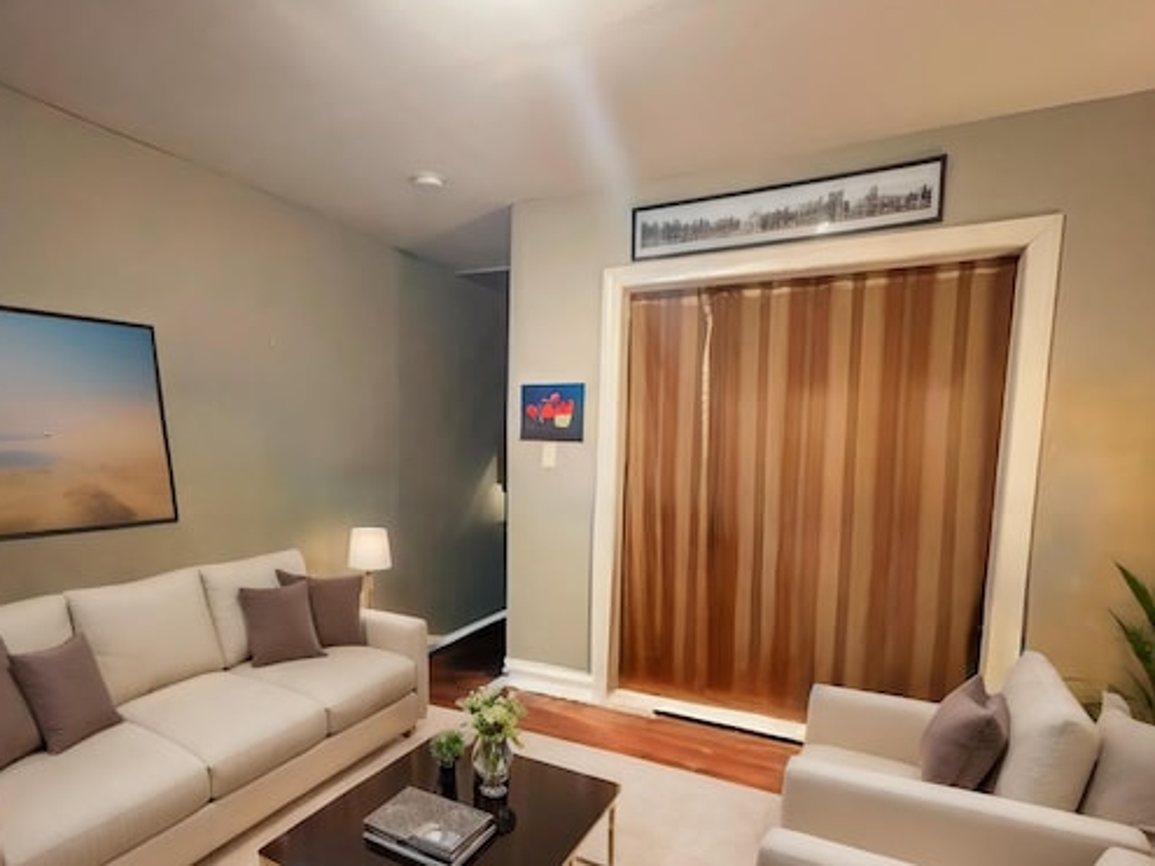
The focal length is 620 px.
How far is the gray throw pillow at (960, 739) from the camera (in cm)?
168.8
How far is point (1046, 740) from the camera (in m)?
1.540
